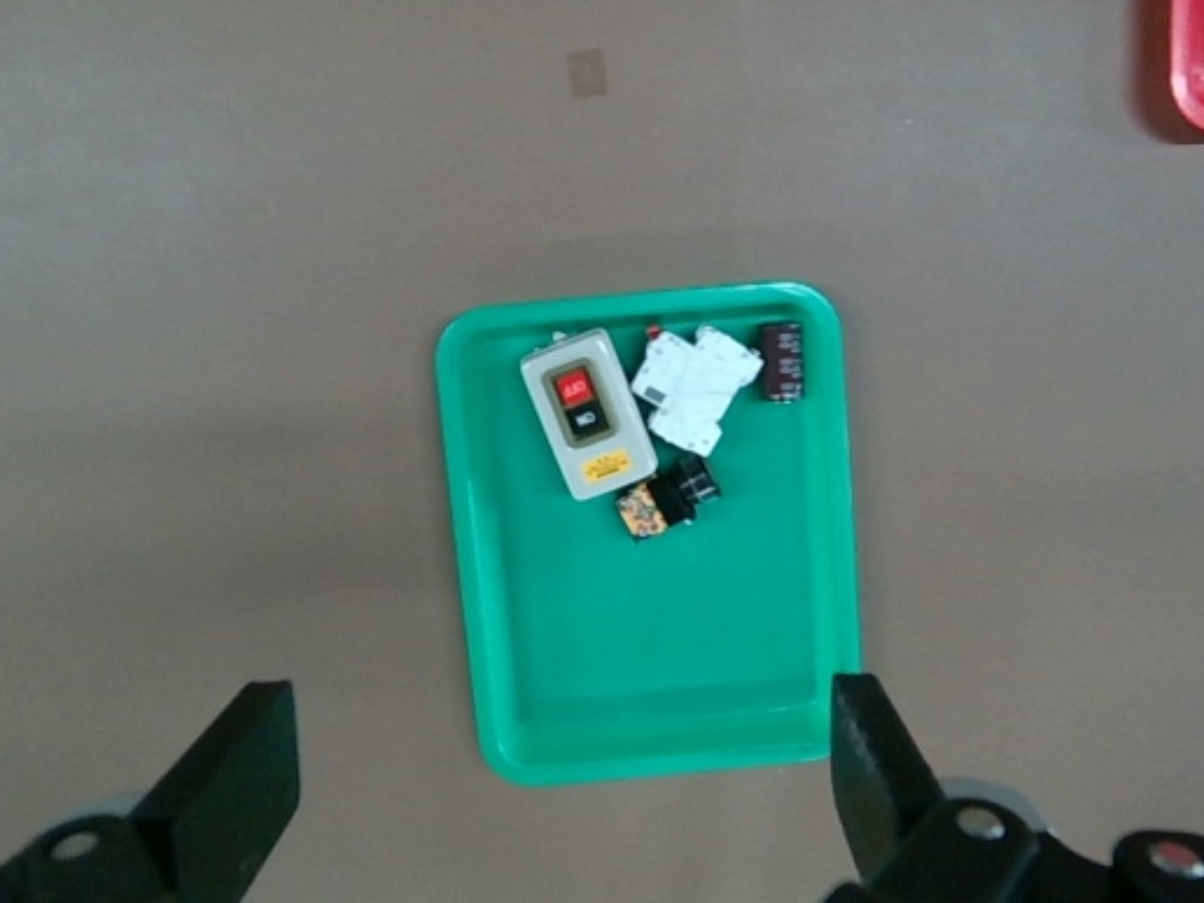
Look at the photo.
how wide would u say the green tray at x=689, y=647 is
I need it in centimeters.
26.3

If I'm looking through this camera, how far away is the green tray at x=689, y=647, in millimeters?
637

